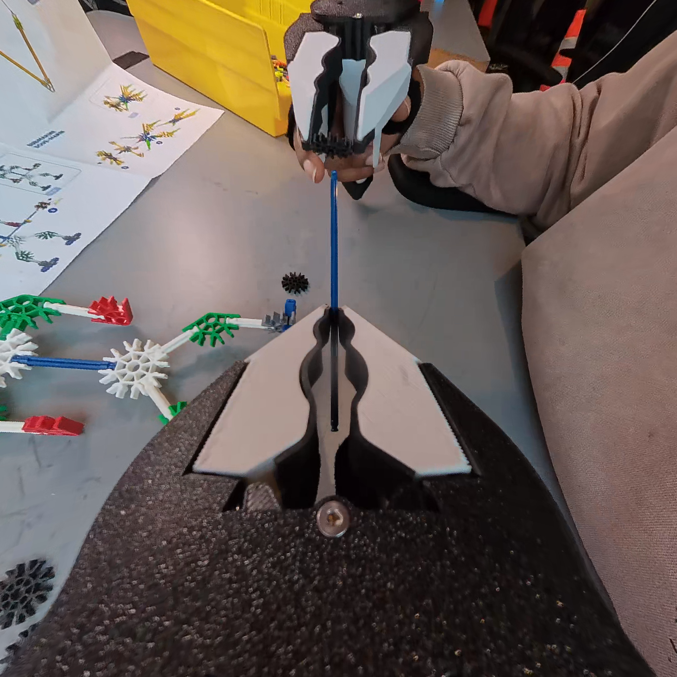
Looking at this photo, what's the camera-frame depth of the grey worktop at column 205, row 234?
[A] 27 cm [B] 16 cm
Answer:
A
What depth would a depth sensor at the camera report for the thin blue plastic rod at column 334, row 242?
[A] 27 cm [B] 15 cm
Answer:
B
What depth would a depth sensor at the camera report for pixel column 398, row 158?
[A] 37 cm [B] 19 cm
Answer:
A
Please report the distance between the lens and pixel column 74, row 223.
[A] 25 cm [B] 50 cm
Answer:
A
